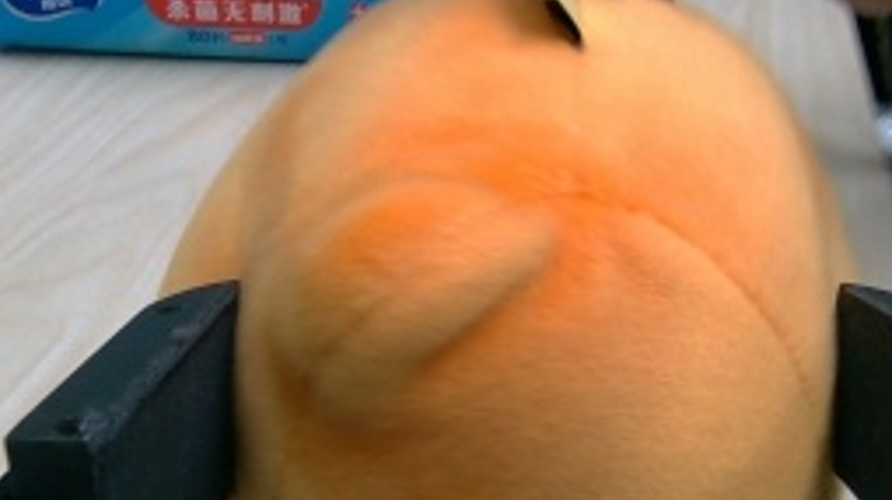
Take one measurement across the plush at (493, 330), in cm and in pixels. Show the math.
Real span: about 6.8 cm
Endpoints: (243, 330), (830, 330)
Apparent span = 830 - 243 = 587 px
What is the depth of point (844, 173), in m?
0.282
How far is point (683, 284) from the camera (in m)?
0.076
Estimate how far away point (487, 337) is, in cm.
7.2
